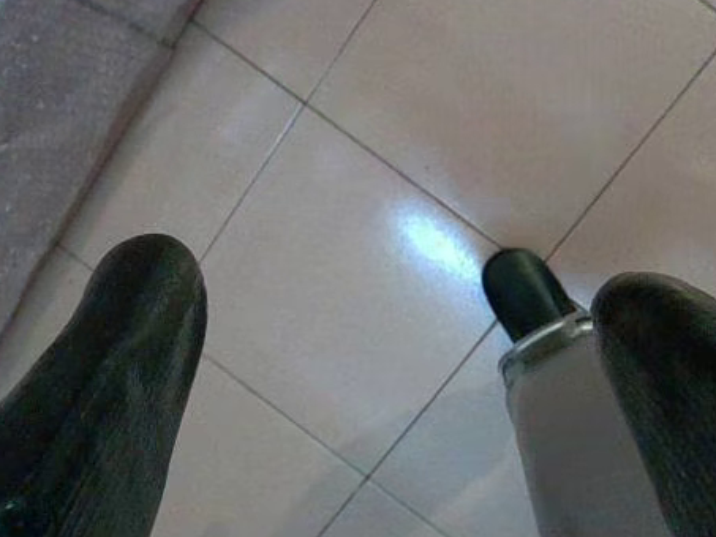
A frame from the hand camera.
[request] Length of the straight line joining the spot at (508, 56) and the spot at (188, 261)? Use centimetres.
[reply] 54.5 centimetres
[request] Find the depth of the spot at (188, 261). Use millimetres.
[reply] 103 millimetres
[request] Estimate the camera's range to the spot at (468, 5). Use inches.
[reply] 22.9 inches
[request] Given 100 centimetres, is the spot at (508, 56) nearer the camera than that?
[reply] yes
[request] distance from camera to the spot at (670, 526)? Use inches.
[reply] 3.3 inches
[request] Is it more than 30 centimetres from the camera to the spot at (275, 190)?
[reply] yes
